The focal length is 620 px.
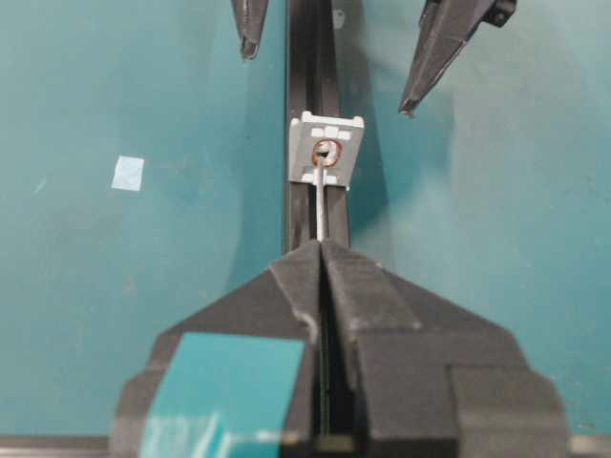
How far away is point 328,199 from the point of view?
0.203 meters

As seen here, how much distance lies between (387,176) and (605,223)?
0.099m

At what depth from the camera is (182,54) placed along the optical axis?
0.979 feet

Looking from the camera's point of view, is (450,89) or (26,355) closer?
(26,355)

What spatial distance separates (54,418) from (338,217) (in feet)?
0.344

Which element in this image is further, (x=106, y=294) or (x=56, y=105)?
(x=56, y=105)

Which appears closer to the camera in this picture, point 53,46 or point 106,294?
point 106,294

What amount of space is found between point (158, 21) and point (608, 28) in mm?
273

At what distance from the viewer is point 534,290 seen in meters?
0.243

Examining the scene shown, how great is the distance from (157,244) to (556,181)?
0.598ft

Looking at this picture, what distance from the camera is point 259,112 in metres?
0.282

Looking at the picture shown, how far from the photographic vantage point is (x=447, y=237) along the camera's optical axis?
253mm

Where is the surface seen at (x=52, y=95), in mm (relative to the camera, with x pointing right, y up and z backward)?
(-107, 61, -266)

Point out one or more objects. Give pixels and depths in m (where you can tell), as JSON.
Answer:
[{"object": "wire", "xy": [320, 206]}, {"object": "bracket", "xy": [326, 149], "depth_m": 0.195}]

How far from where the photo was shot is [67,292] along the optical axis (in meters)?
0.209

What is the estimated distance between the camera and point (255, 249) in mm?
233

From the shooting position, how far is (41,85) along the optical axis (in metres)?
0.269

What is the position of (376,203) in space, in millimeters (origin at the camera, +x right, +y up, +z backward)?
(31, 14, -258)
